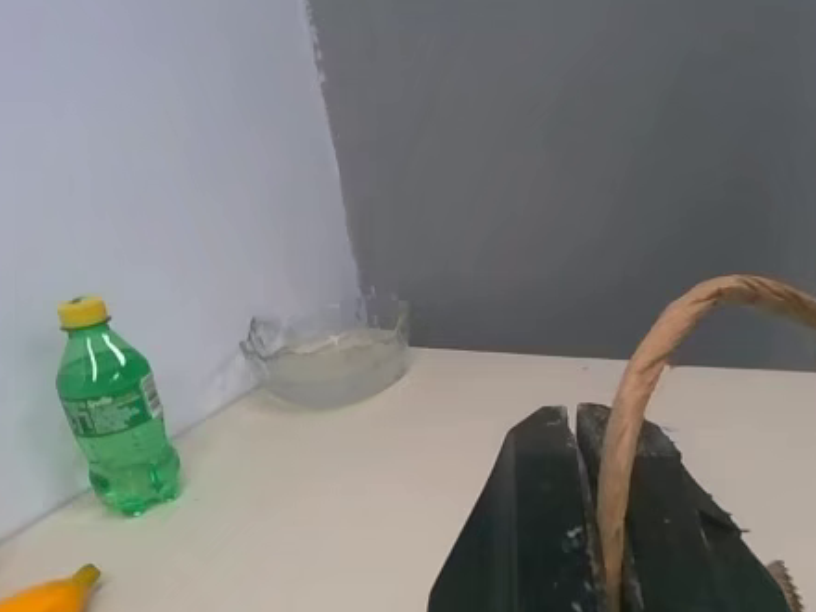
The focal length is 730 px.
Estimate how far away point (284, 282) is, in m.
0.778
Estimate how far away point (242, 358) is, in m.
0.726
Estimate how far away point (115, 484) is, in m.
0.530
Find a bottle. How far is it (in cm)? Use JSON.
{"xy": [106, 392], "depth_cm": 50.0}
